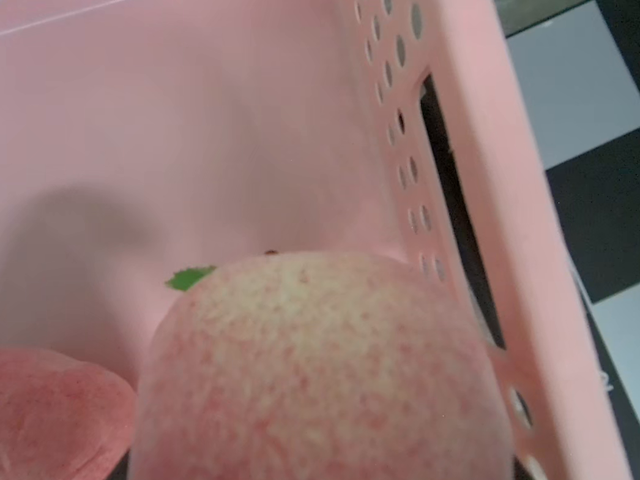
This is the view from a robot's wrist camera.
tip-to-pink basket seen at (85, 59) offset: Left 9.4cm, up 6.2cm and forward 11.6cm
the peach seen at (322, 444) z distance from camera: 5.8cm
